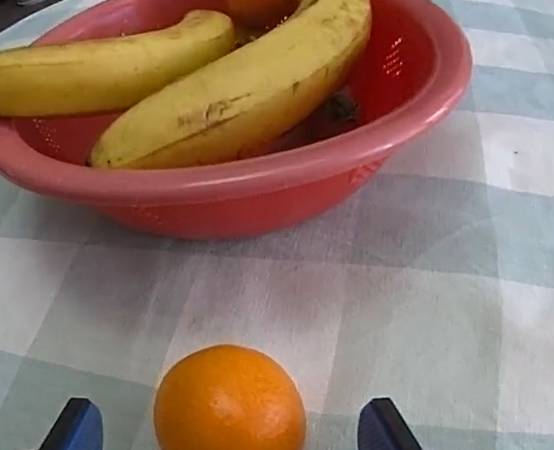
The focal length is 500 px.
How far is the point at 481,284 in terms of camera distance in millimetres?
161

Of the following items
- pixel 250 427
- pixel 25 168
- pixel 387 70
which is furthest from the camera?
pixel 387 70

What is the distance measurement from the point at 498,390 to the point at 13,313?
176 mm

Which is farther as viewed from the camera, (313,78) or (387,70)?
(387,70)

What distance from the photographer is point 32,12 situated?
6.179ft

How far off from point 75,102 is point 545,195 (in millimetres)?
187

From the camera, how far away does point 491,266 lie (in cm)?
16.6

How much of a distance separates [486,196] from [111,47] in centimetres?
15.4

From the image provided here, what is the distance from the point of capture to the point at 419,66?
0.612ft

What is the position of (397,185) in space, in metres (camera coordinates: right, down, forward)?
(0.049, -0.017, 0.198)

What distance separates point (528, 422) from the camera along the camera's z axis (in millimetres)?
127

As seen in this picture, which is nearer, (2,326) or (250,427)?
(250,427)

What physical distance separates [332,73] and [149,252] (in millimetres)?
97

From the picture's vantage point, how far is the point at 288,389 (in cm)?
11.7

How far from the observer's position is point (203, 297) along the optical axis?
169 millimetres

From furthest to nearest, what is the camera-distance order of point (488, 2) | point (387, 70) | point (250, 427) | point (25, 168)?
point (488, 2) → point (387, 70) → point (25, 168) → point (250, 427)

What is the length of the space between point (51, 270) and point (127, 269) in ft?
0.114

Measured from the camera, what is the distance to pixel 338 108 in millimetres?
202

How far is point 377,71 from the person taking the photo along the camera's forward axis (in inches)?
8.84

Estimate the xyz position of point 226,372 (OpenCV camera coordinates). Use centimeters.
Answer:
(-1.2, 3.5, 11.3)

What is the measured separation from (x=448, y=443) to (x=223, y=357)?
70 mm

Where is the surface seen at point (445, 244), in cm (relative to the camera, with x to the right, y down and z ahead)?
(6.2, 0.6, 17.4)

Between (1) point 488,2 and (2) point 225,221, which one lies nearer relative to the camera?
(2) point 225,221
